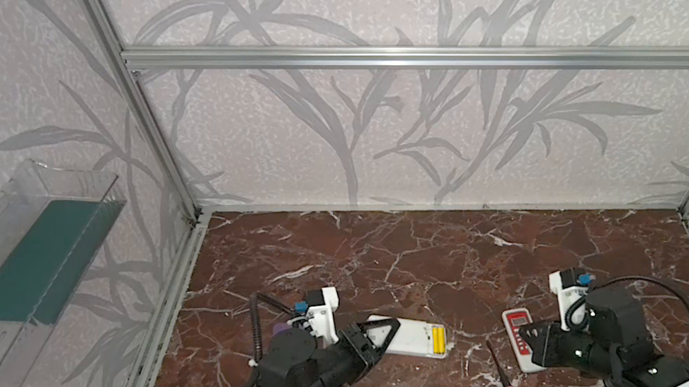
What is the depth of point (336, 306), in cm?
78.1
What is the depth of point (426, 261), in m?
1.15
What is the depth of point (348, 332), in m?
0.72
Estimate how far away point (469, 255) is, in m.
1.17
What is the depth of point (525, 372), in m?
0.98
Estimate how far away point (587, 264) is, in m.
1.15
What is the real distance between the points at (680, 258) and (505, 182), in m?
0.43
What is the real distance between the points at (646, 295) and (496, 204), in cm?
40.2
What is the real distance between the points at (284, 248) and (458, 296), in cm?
40.8
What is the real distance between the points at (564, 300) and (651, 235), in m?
0.55
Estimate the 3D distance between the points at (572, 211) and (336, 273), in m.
0.58
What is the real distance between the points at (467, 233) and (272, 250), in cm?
44.5
